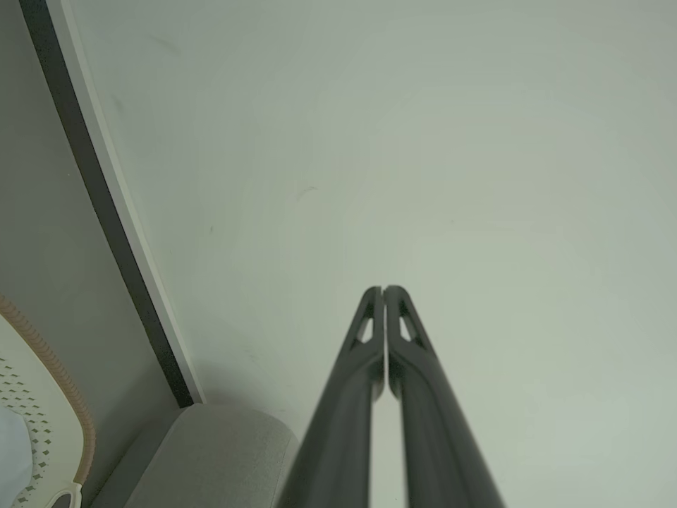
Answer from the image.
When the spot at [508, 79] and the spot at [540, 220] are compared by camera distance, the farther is the spot at [540, 220].
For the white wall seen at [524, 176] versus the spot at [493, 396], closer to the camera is the white wall seen at [524, 176].
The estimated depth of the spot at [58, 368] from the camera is 402 millimetres.
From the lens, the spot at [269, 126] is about 544 millimetres away.
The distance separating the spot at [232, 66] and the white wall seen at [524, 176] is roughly 466 millimetres.
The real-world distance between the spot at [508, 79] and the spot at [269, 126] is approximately 355 millimetres.
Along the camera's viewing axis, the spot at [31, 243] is 532 millimetres out.
